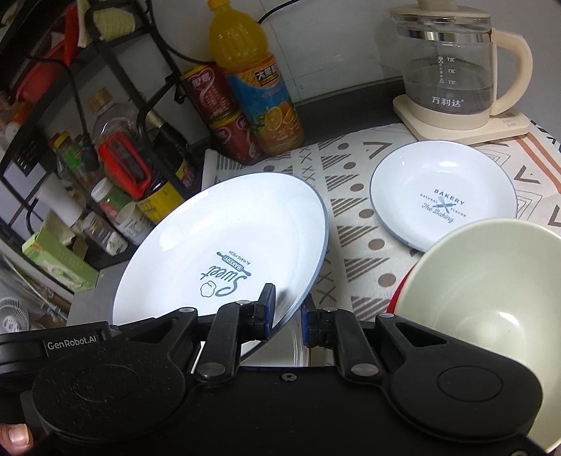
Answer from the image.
What distance is the spot at pixel x=371, y=148 from the camera at?
(A) 0.359 metres
(B) 0.762 metres
(C) 1.618 metres
(D) 3.431 metres
Answer: A
how far away is the spot at pixel x=387, y=127 from the camera in this shot
(A) 0.679 metres
(B) 1.228 metres
(C) 0.375 metres
(D) 0.208 metres
Answer: C
Find the distance between the spot at pixel x=121, y=121 and the spot at pixel x=388, y=27.
(A) 0.224 metres
(B) 0.450 metres
(C) 0.318 metres
(D) 0.158 metres
Answer: B
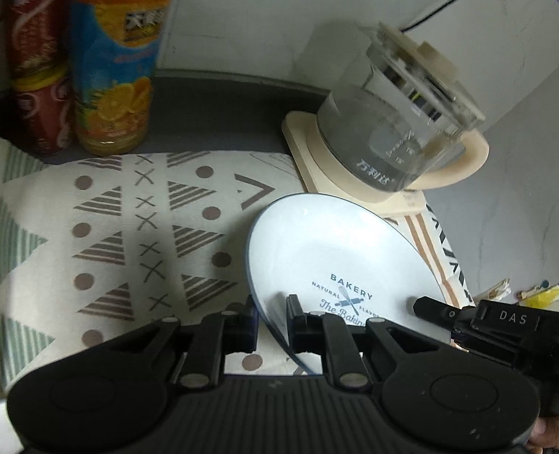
What distance is the spot at pixel x=168, y=125 from the camera at?
(A) 0.265 metres
(B) 0.406 metres
Answer: A
how far away is the spot at pixel x=71, y=218 from the camera in this shot
(A) 0.085 metres
(B) 0.186 metres
Answer: B
Find the distance between the spot at pixel x=187, y=250 and the spot at pixel x=168, y=125.
(A) 0.690 metres
(B) 0.409 metres
(C) 0.243 metres
(D) 0.144 metres
Answer: D
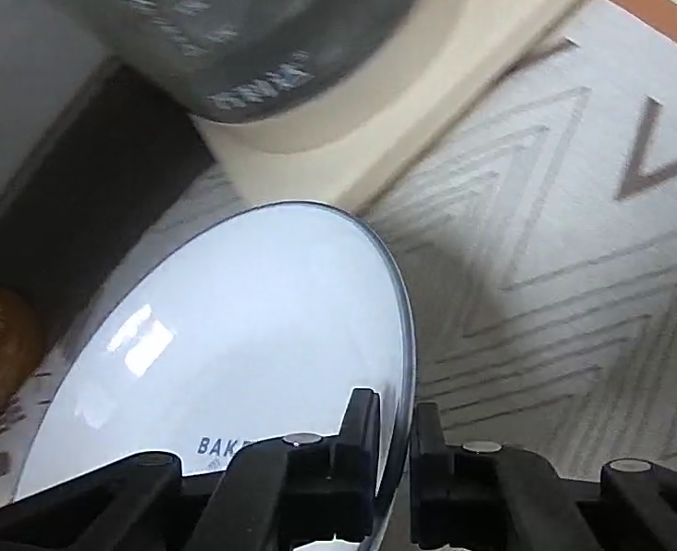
What distance is the spot at pixel x=630, y=377 from the camera at?
(A) 0.096 metres
(B) 0.207 metres
Answer: B
how far away is the spot at pixel x=418, y=39 from the camera in this shot
(A) 0.259 metres
(B) 0.549 metres
(C) 0.122 metres
Answer: A
Find the distance between the spot at pixel x=418, y=39 and the spot at pixel x=200, y=317.
(A) 0.136 metres
(B) 0.384 metres
(C) 0.229 metres
(D) 0.644 metres
Answer: A
